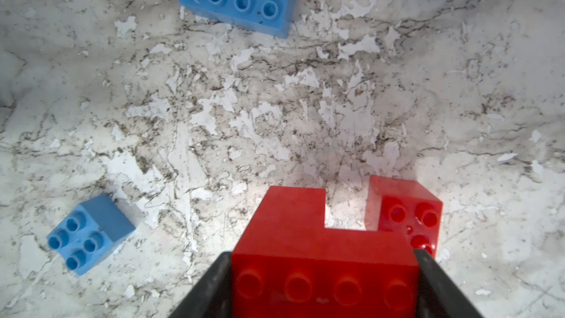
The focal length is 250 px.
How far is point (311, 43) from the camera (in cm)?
16.6
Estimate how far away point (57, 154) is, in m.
0.176
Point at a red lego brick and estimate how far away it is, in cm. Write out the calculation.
Position in the image: (325, 285)
Opposite edges: (232, 262), (418, 275)
Size in the image = √((418 − 232)² + (275 − 262)²) = 186 px
True size ≈ 5.4 cm
Distance from the camera = focal length × true size ÷ size in the image = 250 × 5.4 ÷ 186 = 7.3 cm
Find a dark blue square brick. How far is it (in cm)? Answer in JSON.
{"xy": [95, 227], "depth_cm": 15.7}
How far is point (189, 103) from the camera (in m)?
0.170
